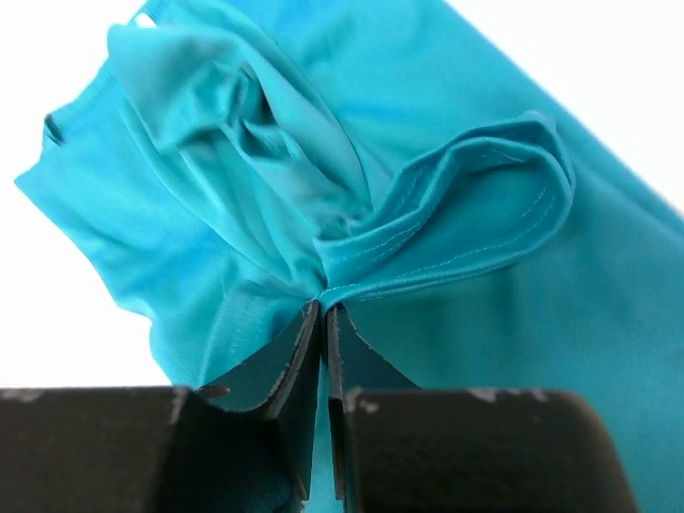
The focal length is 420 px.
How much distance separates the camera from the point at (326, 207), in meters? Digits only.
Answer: 0.184
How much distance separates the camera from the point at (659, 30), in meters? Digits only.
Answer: 0.171
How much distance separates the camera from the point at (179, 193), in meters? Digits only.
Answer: 0.223
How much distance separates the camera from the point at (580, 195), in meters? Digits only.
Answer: 0.167
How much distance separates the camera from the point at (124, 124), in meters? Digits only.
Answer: 0.242
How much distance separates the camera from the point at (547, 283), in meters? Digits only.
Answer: 0.169
